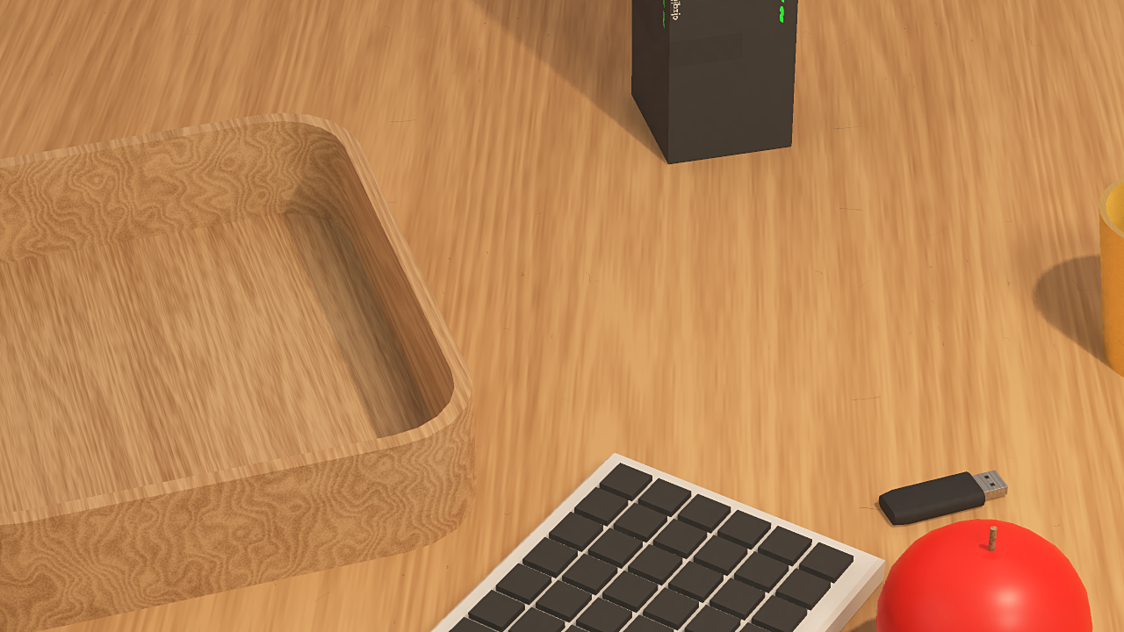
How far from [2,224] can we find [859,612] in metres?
0.46

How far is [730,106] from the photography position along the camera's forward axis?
52.17 inches

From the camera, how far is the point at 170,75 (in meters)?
1.42

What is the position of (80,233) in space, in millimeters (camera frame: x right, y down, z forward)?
(-230, -39, 1271)

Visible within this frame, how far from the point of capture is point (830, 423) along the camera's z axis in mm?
1164

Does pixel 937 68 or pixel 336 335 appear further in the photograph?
pixel 937 68

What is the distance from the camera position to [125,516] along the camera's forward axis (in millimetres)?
1042

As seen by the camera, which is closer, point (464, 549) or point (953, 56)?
point (464, 549)

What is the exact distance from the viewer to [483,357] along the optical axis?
1206mm

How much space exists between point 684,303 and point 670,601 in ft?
0.75

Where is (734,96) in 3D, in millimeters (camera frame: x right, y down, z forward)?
(86, -109, 1322)

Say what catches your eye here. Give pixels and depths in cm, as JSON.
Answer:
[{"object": "USB stick", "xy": [940, 497], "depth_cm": 110.9}]

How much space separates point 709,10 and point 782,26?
0.04m

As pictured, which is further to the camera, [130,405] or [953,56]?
[953,56]

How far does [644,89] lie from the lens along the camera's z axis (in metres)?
1.36

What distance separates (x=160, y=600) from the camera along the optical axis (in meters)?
1.07

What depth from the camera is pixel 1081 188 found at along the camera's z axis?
1314 mm

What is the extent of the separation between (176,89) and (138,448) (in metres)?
0.31
